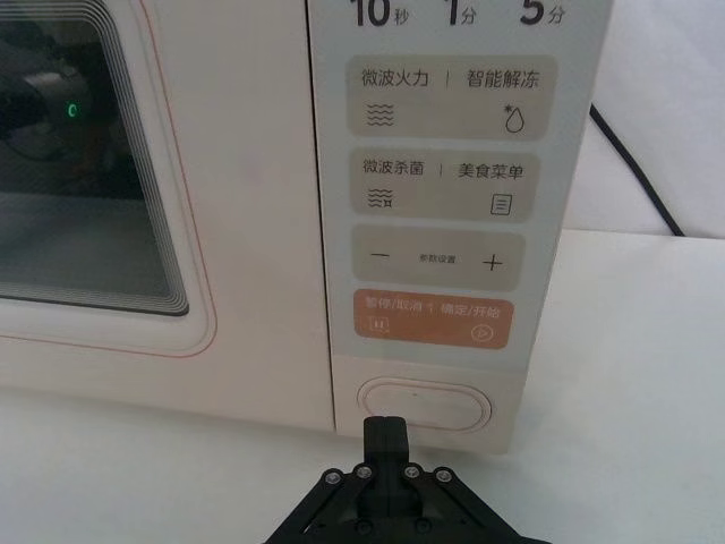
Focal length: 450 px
Question: As seen in the photo, which lies farther from the camera: the button near <425, 406> or the spot at pixel <378, 528>? Answer in JSON.
Answer: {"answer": "button near <425, 406>"}

Question: How far into the scene is the orange key near <431, 319>, counting from the camera? Measure in cm. Answer in JSON.
Answer: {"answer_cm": 16.9}

Question: What depth does the camera see the spot at pixel <585, 391> at? Measure in cm. Answer in JSON.
Answer: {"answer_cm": 25.7}

Question: hey which is further back, the spot at pixel <17, 328> or the spot at pixel <406, 370>
Answer in JSON.
Answer: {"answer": "spot at pixel <17, 328>"}

Question: Is the spot at pixel <70, 186> nearer the camera than the spot at pixel <560, 24>, or is it the reverse? Answer in JSON.
Answer: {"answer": "spot at pixel <560, 24>"}

